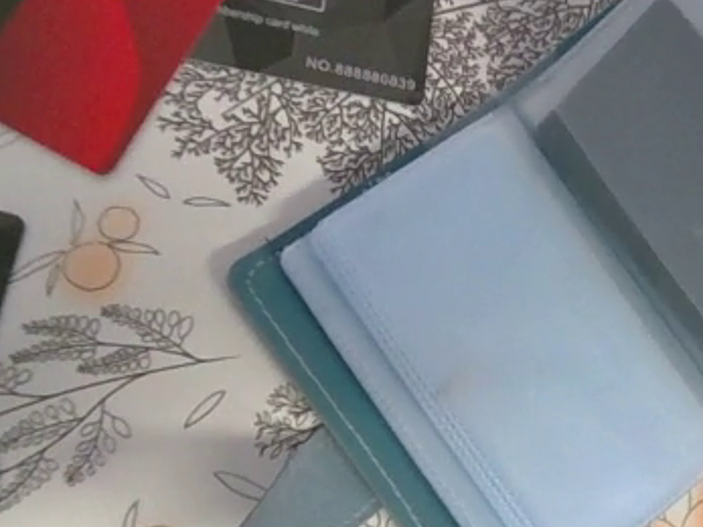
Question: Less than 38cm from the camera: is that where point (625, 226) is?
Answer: Yes.

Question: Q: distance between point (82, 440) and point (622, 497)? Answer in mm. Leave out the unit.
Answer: 117

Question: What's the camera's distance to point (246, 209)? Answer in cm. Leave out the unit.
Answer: 20.1

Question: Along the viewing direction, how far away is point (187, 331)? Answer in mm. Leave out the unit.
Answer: 191

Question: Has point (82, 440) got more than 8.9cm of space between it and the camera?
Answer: Yes.

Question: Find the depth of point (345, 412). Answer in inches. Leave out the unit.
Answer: 7.4

